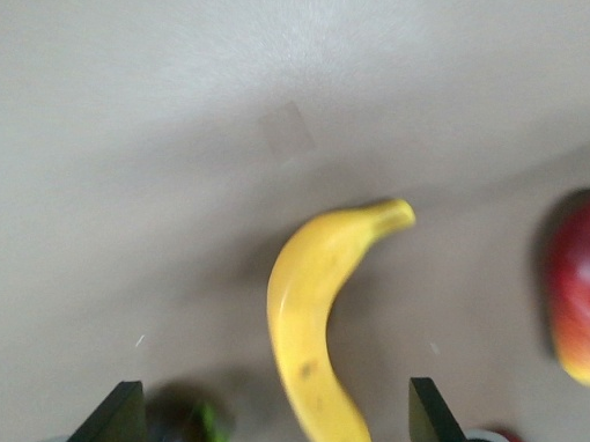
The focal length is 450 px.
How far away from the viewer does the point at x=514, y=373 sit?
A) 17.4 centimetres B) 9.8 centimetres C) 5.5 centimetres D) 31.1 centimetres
D

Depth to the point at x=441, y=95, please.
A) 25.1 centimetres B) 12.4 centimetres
A

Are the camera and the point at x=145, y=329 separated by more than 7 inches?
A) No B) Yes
B

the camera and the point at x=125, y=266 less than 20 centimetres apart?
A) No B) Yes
A

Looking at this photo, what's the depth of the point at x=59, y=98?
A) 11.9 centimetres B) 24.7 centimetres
B

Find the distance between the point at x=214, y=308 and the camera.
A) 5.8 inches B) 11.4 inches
B

